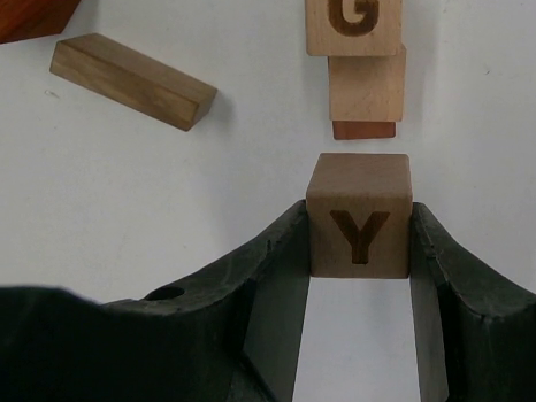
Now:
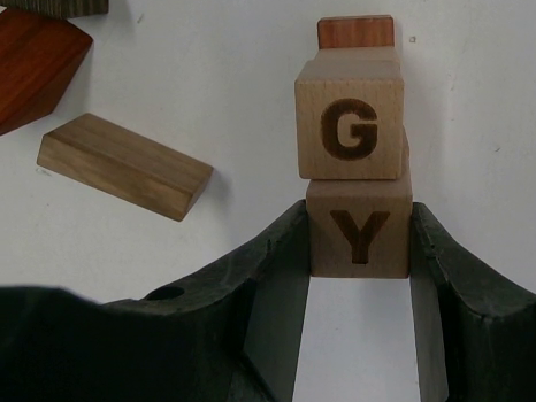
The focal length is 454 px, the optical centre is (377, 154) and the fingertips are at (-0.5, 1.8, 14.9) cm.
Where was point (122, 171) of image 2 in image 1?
[132, 79]
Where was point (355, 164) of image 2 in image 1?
[359, 40]
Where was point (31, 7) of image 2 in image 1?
out of view
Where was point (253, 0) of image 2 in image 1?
out of view
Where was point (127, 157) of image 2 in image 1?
[136, 69]
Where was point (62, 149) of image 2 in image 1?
[75, 56]
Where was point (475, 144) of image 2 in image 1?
[467, 66]
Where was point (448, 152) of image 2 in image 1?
[441, 73]
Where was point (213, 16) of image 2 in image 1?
out of view
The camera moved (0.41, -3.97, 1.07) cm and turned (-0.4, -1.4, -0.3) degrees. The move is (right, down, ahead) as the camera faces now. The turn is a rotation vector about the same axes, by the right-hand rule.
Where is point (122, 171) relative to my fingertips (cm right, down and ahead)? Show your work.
Same point in image 1: (132, 79)
Lens distortion: small
With the camera's turn undone = (132, 79) rotated by (0.4, 1.4, 0.3) degrees = (146, 75)
Shift in y = 75 - 171 = -96 px
Pixels from centre = 75 - 154 = -79 px
Depth = (focal length * move down - pixels from centre * move ahead) / shift = (454 * (-3.97) - (-79) * 1.07) / (-96) = (-1802.38 - (-84.53)) / (-96) = -1717.85 / (-96) = 17.9 cm
Right of the camera = (x - centre x) * depth / focal length = (122 - 377) * 17.9 / 454 = -10.1 cm
Down from the camera = (y - centre y) * depth / focal length = (171 - 154) * 17.9 / 454 = 0.7 cm
Offset = (right, down, depth) - fingertips = (-10.1, 0.7, 17.9) - (-0.5, 1.8, 14.9) = (-9.6, -1.1, 3.0) cm
Between the fingers? no
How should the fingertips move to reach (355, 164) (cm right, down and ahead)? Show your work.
Same point in image 1: (359, 40)
Lens distortion: small
With the camera's turn undone = (359, 40) rotated by (0.4, 1.4, 0.3) degrees = (371, 37)
Shift in y = 37 - 164 = -127 px
Pixels from centre = 37 - 154 = -117 px
Depth = (focal length * move down - pixels from centre * move ahead) / shift = (454 * (-3.97) - (-117) * 1.07) / (-127) = (-1802.38 - (-125.19)) / (-127) = -1677.19 / (-127) = 13.2 cm
Right of the camera = (x - centre x) * depth / focal length = (355 - 377) * 13.2 / 454 = -0.6 cm
Down from the camera = (y - centre y) * depth / focal length = (164 - 154) * 13.2 / 454 = 0.3 cm
Offset = (right, down, depth) - fingertips = (-0.6, 0.3, 13.2) - (-0.5, 1.8, 14.9) = (-0.1, -1.5, -1.7) cm
Between the fingers? no
